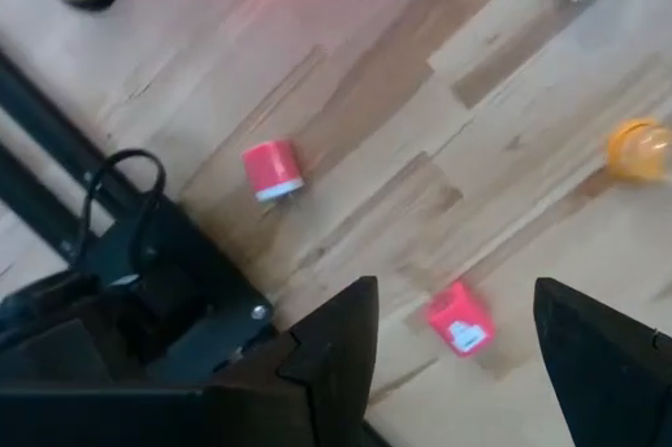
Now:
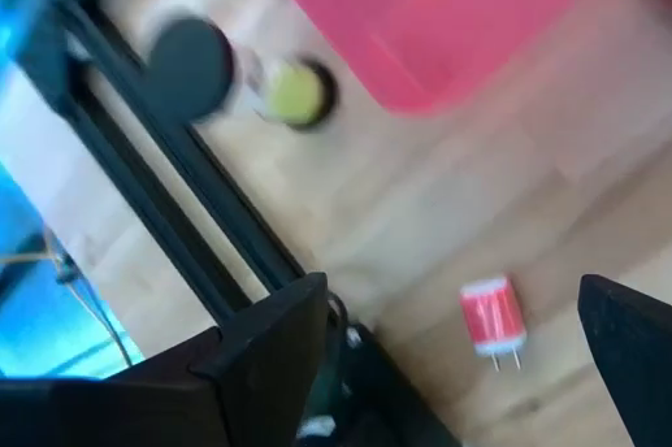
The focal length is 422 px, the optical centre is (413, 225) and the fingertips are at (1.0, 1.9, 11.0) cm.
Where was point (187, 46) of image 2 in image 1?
out of view
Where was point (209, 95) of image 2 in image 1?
out of view
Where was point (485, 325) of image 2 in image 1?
[262, 174]
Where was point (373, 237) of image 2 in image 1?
[168, 115]
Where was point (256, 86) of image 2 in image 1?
out of view
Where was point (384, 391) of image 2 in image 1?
[188, 252]
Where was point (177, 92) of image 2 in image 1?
out of view
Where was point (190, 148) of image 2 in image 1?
out of view
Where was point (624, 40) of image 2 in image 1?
out of view
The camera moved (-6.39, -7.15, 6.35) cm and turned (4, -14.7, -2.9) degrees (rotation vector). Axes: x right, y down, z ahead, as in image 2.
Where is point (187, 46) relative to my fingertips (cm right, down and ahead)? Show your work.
Same point in image 1: out of view, so can't triangulate
Depth by eye ~ 17.7 cm
Right of the camera ~ -9.6 cm
Down from the camera ~ -7.6 cm
From the fingertips = (right, down, depth) - fingertips = (-9.6, -7.6, 17.7) - (1.0, 1.9, 11.0) = (-10.6, -9.5, 6.7) cm
Would the fingertips close on that exact spot? no
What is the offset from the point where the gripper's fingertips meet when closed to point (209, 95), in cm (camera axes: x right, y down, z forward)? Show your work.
Same point in image 1: out of view, so can't triangulate
Depth by eye ~ 17.9 cm
Right of the camera = (x - centre x) * depth / focal length = (209 - 413) * 17.9 / 422 = -8.7 cm
Down from the camera = (y - centre y) * depth / focal length = (95 - 225) * 17.9 / 422 = -5.5 cm
From the fingertips = (right, down, depth) - fingertips = (-8.7, -5.5, 17.9) - (1.0, 1.9, 11.0) = (-9.7, -7.4, 6.9) cm
Would the fingertips close on that exact spot? no
